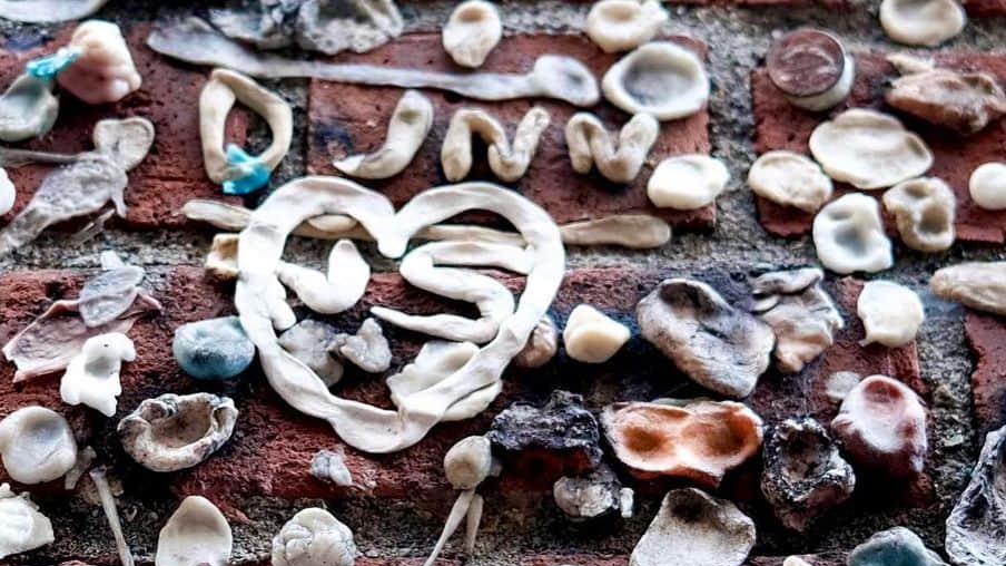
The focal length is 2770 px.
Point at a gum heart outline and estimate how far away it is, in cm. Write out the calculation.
Position in the image: (393, 245)
Opposite edges: (240, 318), (561, 275)
Apparent size = √((561 - 240)² + (318 - 275)²) = 324 px
True size ≈ 7.2 cm
Depth = focal length × true size / apparent size = 2770 × 7.2 / 324 = 61.6 cm
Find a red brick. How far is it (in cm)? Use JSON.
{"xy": [299, 436], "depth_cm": 60.5}
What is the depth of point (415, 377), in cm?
61.0
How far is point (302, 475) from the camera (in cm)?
60.1
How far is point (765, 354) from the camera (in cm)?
61.3
